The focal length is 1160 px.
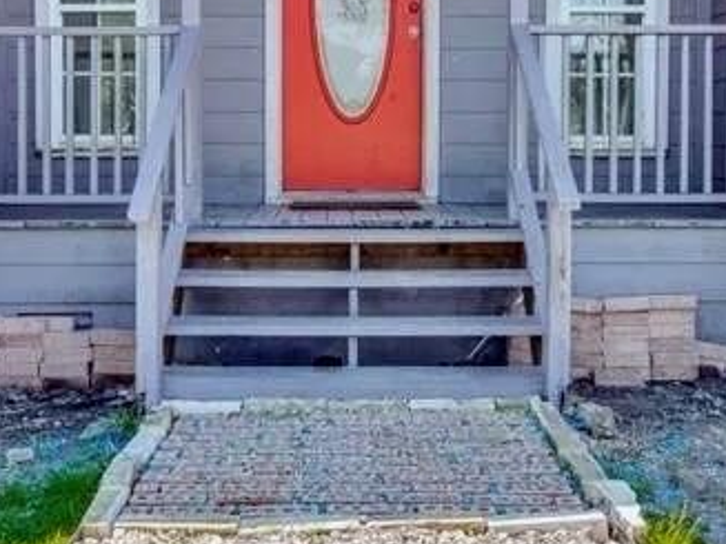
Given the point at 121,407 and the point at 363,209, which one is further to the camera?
the point at 363,209

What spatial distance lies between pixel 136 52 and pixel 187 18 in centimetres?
75

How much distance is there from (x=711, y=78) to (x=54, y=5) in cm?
337

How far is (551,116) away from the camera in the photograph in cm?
463

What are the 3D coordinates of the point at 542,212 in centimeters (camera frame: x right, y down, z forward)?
(85, -28, 546)

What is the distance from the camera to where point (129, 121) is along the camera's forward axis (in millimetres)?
6063

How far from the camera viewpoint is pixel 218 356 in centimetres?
525

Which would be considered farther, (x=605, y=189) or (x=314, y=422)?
(x=605, y=189)

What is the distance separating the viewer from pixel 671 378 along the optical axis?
5050 mm

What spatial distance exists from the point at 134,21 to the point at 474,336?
2.62m

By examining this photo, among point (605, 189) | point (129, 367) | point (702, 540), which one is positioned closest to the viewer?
point (702, 540)

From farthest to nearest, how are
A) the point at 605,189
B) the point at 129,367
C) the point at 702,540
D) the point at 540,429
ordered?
the point at 605,189, the point at 129,367, the point at 540,429, the point at 702,540

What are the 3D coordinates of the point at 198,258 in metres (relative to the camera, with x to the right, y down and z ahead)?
(-0.73, -0.06, 5.12)

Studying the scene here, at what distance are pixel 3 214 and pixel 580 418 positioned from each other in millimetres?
2911

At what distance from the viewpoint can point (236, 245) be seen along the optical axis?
16.7 feet

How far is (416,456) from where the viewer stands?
148 inches

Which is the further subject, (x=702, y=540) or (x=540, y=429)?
(x=540, y=429)

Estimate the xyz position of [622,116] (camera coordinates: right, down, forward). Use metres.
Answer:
(1.41, -0.84, 6.25)

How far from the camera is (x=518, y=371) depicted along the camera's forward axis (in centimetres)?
461

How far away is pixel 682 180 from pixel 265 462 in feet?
8.51

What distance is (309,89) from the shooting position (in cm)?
611

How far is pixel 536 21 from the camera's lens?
6093mm

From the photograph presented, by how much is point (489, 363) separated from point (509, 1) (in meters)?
1.70
